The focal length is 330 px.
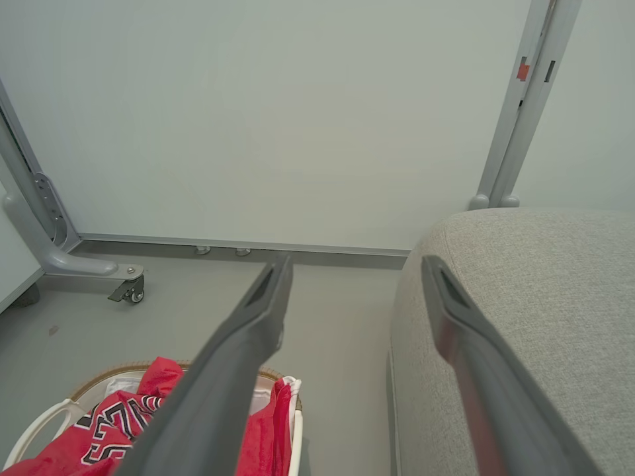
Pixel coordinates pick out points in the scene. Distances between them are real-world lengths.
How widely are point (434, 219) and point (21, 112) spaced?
88.4 cm

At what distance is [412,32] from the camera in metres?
0.52

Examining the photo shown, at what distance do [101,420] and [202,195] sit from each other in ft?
1.54

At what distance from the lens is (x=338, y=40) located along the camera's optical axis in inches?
21.31

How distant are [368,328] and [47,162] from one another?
77.7cm

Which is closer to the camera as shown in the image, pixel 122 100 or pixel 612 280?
pixel 612 280

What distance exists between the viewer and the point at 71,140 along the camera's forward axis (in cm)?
69.3

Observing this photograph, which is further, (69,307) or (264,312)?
(69,307)

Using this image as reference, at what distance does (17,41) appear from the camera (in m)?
0.59

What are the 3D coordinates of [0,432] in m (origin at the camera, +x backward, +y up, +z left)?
(-0.525, -0.311, 0.508)

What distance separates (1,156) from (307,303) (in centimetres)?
67.1

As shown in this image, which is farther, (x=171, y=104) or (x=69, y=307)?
(x=69, y=307)

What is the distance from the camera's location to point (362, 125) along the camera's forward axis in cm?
61.8

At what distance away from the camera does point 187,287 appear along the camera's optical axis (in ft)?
2.57

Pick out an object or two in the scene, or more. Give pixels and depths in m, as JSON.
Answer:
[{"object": "clothing", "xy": [113, 429], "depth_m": 0.378}]

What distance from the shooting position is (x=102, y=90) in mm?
628

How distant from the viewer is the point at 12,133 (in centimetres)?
68.1

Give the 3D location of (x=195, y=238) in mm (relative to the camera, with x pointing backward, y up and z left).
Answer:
(-813, -3, 295)
